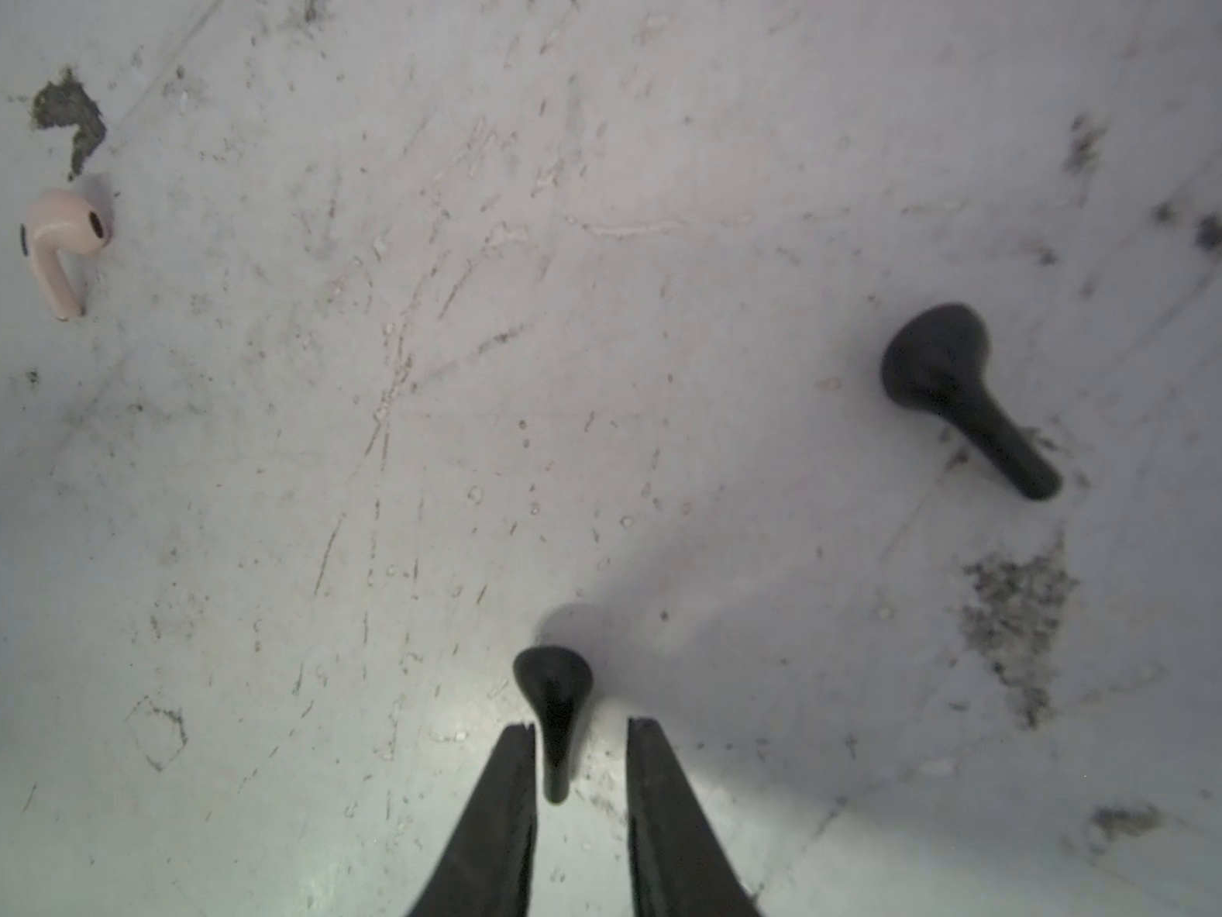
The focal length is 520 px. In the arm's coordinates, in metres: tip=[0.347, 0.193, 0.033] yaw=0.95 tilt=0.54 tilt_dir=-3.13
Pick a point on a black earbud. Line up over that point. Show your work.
Black earbud: pixel (933, 366)
Spot straight below the gripper: (604, 707)
Gap right in the image ≈ 0.055 m
Gap up in the image ≈ 0.064 m
Image right, in the arm's axes = (cos(yaw), sin(yaw)) = (cos(0.95), sin(0.95)) = (0.582, 0.813)
Image up, in the arm's axes = (-sin(yaw), cos(yaw)) = (-0.813, 0.582)
Move = gap right * image right + gap up * image up = 0.055 * (0.582, 0.813) + 0.064 * (-0.813, 0.582) = (-0.020, 0.082) m
Goal = tip + move = (0.347, 0.193) + (-0.020, 0.082) = (0.327, 0.275) m
Length of the move = sqrt((-0.020)^2 + 0.082^2) = 0.084 m
Lined up before moving (within 0.02 m)? 0.084 >= 0.02, so no
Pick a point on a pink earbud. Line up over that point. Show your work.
Pink earbud: pixel (65, 224)
Spot straight below the gripper: (604, 707)
Gap right in the image ≈ -0.146 m
Gap up in the image ≈ 0.106 m
Image right, in the arm's axes = (cos(yaw), sin(yaw)) = (cos(0.95), sin(0.95)) = (0.582, 0.813)
Image up, in the arm's axes = (-sin(yaw), cos(yaw)) = (-0.813, 0.582)
Move = gap right * image right + gap up * image up = -0.146 * (0.582, 0.813) + 0.106 * (-0.813, 0.582) = (-0.171, -0.057) m
Goal = tip + move = (0.347, 0.193) + (-0.171, -0.057) = (0.176, 0.136) m
Length of the move = sqrt((-0.171)^2 + (-0.057)^2) = 0.180 m
Lined up before moving (within 0.02 m)? 0.180 >= 0.02, so no
